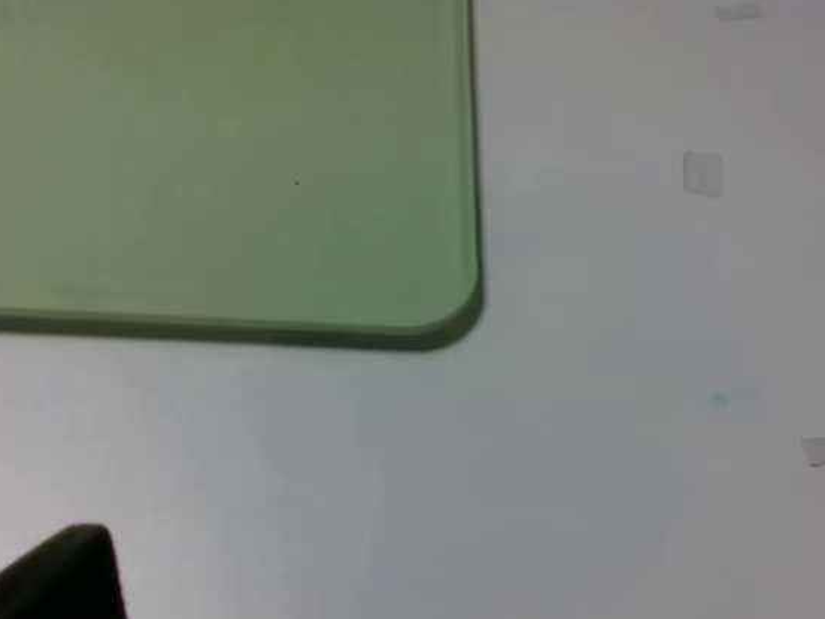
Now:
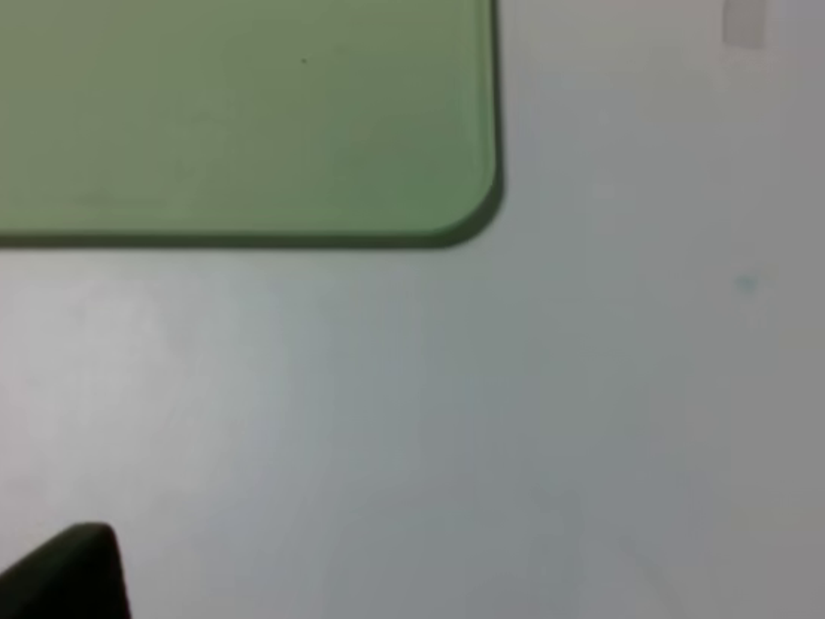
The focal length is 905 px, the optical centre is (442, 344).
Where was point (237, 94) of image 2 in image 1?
[235, 205]
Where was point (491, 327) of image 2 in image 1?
[469, 425]
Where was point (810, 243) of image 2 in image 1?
[779, 365]
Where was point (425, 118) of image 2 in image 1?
[412, 236]
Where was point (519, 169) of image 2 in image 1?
[500, 286]
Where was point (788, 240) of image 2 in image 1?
[758, 361]
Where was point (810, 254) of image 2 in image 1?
[780, 374]
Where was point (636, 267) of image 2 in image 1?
[612, 377]
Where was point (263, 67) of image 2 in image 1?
[262, 185]
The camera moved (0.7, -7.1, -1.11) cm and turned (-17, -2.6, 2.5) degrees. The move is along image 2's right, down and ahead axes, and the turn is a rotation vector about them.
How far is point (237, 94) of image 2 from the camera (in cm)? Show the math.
Same point in image 1: (235, 205)
Lens distortion: small
With the camera's turn undone = (235, 205) rotated by (17, 2.6, -2.5) degrees = (248, -80)
Parallax in y = -80 - 94 = -174 px
Pixels from centre = -80 - 344 = -424 px
Depth = (focal length * move down - pixels from centre * move ahead) / parallax = (905 * (-7.1) - (-424) * (-1.11)) / (-174) = (-6425.5 - 470.64) / (-174) = -6896.14 / (-174) = 39.6 cm
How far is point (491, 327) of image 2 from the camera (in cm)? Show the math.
Same point in image 1: (469, 425)
Lens distortion: small
With the camera's turn undone = (469, 425) rotated by (17, 2.6, -2.5) degrees = (509, 151)
Parallax in y = 151 - 327 = -176 px
Pixels from centre = 151 - 344 = -193 px
Depth = (focal length * move down - pixels from centre * move ahead) / parallax = (905 * (-7.1) - (-193) * (-1.11)) / (-176) = (-6425.5 - 214.23) / (-176) = -6639.73 / (-176) = 37.7 cm
